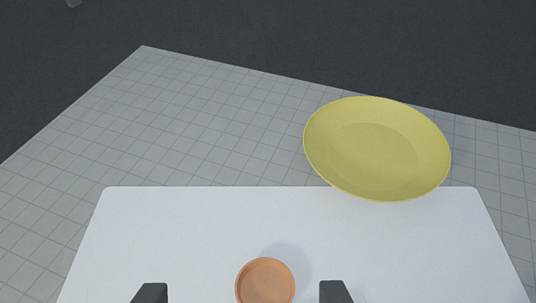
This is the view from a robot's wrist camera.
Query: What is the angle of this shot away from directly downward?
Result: Roughly 41°
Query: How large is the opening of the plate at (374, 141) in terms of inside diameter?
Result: Roughly 23.9 cm
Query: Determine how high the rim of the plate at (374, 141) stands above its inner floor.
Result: Roughly 3.1 cm
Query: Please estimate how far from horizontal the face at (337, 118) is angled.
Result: Roughly 30°
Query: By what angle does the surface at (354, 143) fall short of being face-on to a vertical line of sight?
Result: Roughly 0°
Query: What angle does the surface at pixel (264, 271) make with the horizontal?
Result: Roughly 0°
